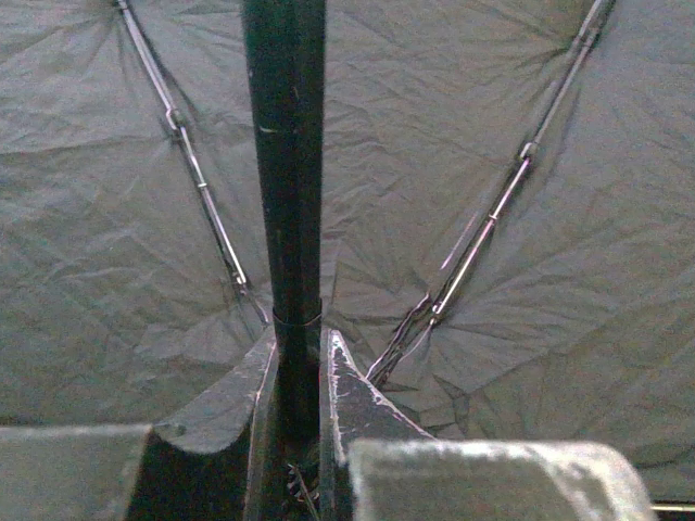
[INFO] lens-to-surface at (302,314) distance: 0.094 m
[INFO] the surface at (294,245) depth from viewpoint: 0.079 m
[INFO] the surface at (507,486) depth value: 0.032 m
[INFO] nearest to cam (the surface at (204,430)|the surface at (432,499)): The surface at (432,499)
